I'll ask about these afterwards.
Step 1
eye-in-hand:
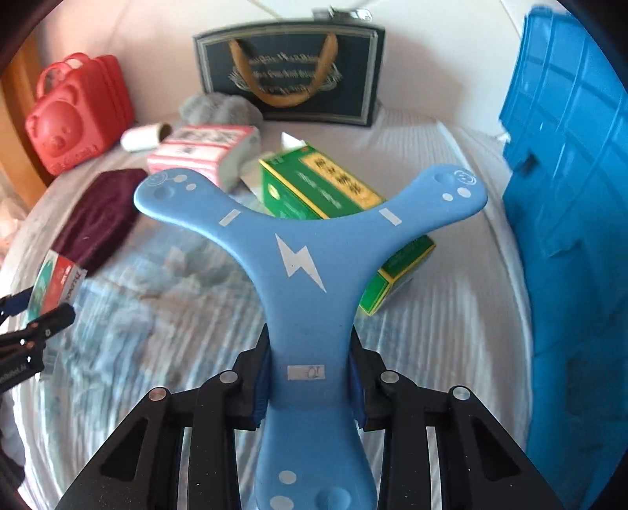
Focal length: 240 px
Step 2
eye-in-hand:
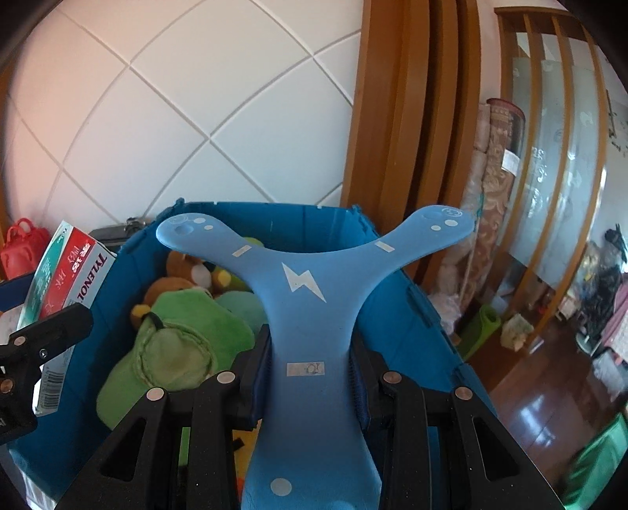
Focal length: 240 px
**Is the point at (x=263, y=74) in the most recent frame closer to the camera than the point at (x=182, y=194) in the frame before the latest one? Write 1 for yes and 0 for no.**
0

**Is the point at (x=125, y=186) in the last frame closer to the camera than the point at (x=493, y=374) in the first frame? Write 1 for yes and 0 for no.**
0

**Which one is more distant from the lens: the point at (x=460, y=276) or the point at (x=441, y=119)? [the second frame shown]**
point at (x=460, y=276)

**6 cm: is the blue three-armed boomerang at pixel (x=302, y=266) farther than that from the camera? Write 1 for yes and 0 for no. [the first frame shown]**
1

